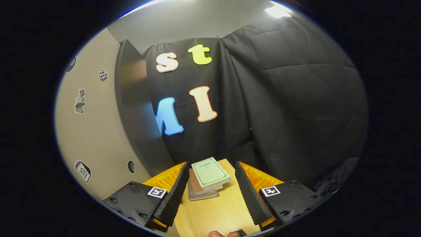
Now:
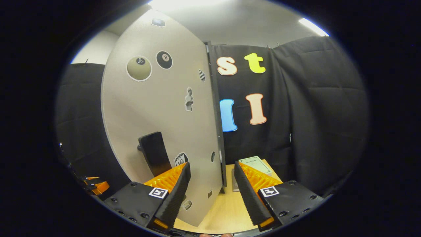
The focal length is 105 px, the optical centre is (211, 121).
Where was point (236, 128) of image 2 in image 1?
[182, 128]
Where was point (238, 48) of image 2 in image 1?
[182, 43]
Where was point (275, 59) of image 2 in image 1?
[224, 48]
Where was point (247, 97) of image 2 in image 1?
[191, 92]
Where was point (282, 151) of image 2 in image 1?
[246, 146]
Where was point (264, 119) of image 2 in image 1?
[214, 114]
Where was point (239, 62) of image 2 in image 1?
[181, 56]
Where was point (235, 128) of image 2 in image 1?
[181, 129]
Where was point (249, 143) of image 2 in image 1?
[202, 143]
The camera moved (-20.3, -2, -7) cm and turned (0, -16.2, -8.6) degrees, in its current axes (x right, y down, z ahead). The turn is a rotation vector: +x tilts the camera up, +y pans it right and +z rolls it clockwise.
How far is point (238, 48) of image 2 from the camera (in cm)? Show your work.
Same point in image 1: (182, 43)
Lens distortion: too large to triangulate
Depth by eye: about 75.4 cm
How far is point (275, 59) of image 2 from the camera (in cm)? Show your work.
Same point in image 1: (224, 48)
Lens distortion: too large to triangulate
Depth by eye: about 75.2 cm
